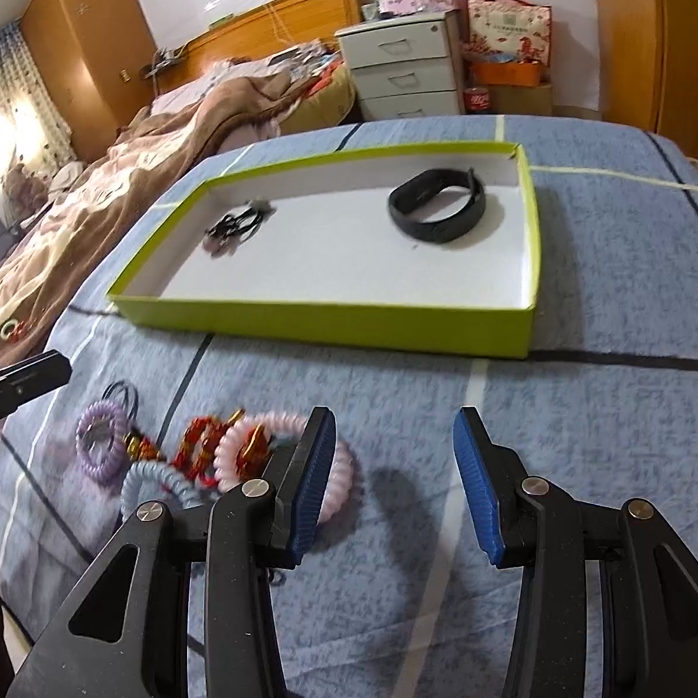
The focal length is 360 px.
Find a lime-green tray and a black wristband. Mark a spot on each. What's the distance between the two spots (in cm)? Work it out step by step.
Lime-green tray: at (330, 270), depth ≈ 21.1 cm
Black wristband: at (415, 193), depth ≈ 22.1 cm
Gap across the image ≈ 7.3 cm
Depth gap = 22.1 - 21.1 = 1.0 cm
Distance = √(gap across the image² + depth gap²) = √(7.3² + 1.0²) = 7.4 cm
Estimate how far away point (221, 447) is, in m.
0.128
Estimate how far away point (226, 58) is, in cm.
142.4
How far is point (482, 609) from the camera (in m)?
0.093
